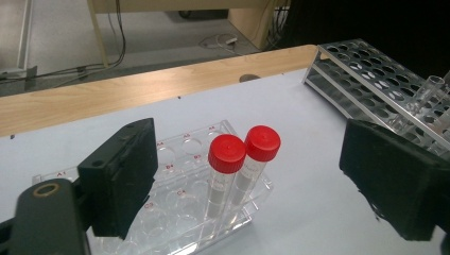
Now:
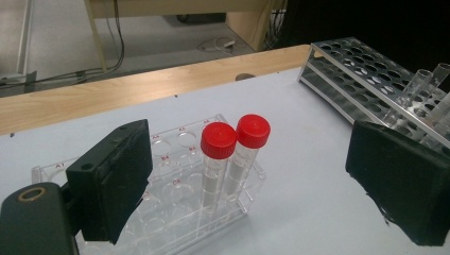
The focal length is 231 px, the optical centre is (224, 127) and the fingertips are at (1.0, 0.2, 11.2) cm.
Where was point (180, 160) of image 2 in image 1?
[185, 167]
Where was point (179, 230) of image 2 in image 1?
[183, 238]
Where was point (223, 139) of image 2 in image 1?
[232, 153]
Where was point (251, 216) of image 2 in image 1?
[255, 224]
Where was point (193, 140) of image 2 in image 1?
[198, 148]
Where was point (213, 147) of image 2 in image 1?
[222, 161]
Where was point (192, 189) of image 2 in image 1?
[197, 199]
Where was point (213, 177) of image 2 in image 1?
[220, 190]
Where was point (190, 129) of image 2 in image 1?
[195, 135]
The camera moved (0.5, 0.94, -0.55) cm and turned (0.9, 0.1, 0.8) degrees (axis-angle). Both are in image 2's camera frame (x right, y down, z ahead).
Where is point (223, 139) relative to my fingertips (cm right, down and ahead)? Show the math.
In image 1: (232, 153)
Lens distortion: small
Corrected for the turn = (232, 153) rotated by (-0.9, -0.1, -0.8) degrees = (232, 157)
Parallax in y = 157 − 139 = 18 px
Pixels from centre = 157 − 127 = 30 px
Depth = (focal length × move down − pixels from centre × move ahead) / parallax = (231 × 0.94 − 30 × (-0.55)) / 18 = (217.14 − (-16.5)) / 18 = 233.64 / 18 = 13.0 cm
Right of the camera = (x − centre x) × depth / focal length = (223 − 224) × 13.0 / 231 = -0.1 cm
Down from the camera = (y − centre y) × depth / focal length = (139 − 127) × 13.0 / 231 = 0.7 cm
From the fingertips = (right, down, depth) − fingertips = (-0.1, 0.7, 13.0) − (1.0, 0.2, 11.2) = (-1.1, 0.5, 1.8) cm
Would closing now pinch that exact spot? no
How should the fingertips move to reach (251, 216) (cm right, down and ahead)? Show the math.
In image 1: (255, 224)
Lens distortion: small
Corrected for the turn = (255, 224) rotated by (-0.9, -0.1, -0.8) degrees = (256, 228)
Parallax in y = 228 − 216 = 12 px
Pixels from centre = 228 − 127 = 101 px
Depth = (focal length × move down − pixels from centre × move ahead) / parallax = (231 × 0.94 − 101 × (-0.55)) / 12 = (217.14 − (-55.55)) / 12 = 272.69 / 12 = 22.7 cm
Right of the camera = (x − centre x) × depth / focal length = (251 − 224) × 22.7 / 231 = 2.7 cm
Down from the camera = (y − centre y) × depth / focal length = (216 − 127) × 22.7 / 231 = 8.7 cm
From the fingertips = (right, down, depth) − fingertips = (2.7, 8.7, 22.7) − (1.0, 0.2, 11.2) = (1.7, 8.5, 11.5) cm
Would closing now pinch that exact spot? no
